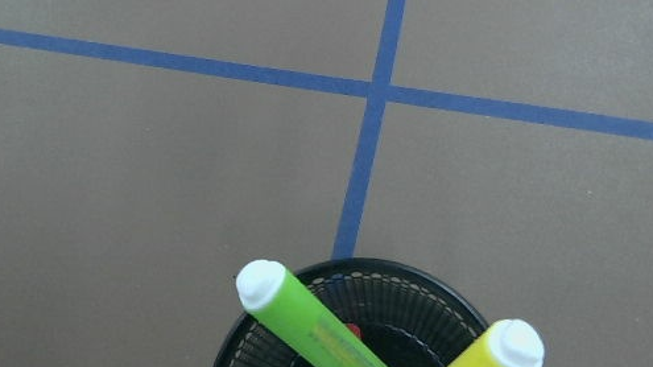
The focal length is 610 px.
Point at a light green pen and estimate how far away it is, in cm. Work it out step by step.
Pixel: (271, 291)
Edges: (304, 357), (339, 321)
Size in the image = sqrt((339 - 304)^2 + (357 - 321)^2) = 50 px
Physical size ≈ 1.4 cm
Depth = focal length * physical size / size in the image = 610 * 1.4 / 50 = 17.1 cm
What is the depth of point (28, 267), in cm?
30.7
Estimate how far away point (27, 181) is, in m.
0.33
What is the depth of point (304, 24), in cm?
35.0
